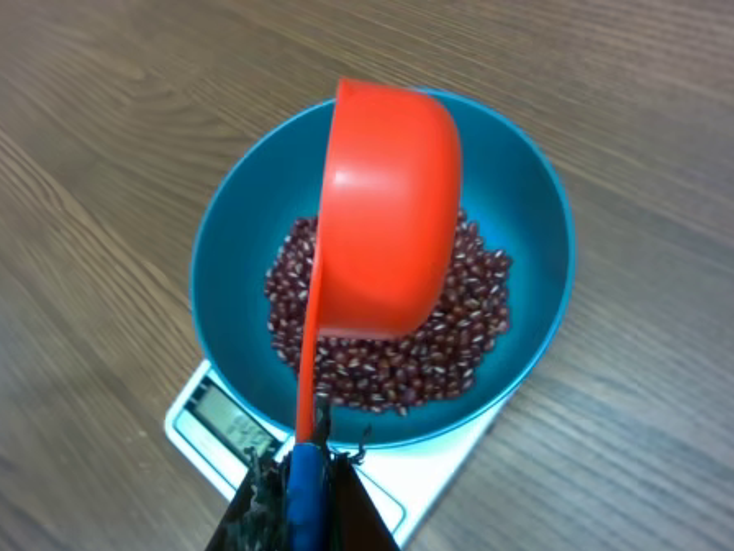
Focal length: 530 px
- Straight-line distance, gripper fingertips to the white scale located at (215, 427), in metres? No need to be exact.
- 0.23 m
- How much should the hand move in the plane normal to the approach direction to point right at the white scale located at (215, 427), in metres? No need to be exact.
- left by 0.06 m, then down by 0.13 m
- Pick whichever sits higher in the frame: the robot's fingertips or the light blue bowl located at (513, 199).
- the light blue bowl located at (513, 199)
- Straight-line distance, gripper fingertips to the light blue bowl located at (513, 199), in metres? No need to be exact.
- 0.20 m
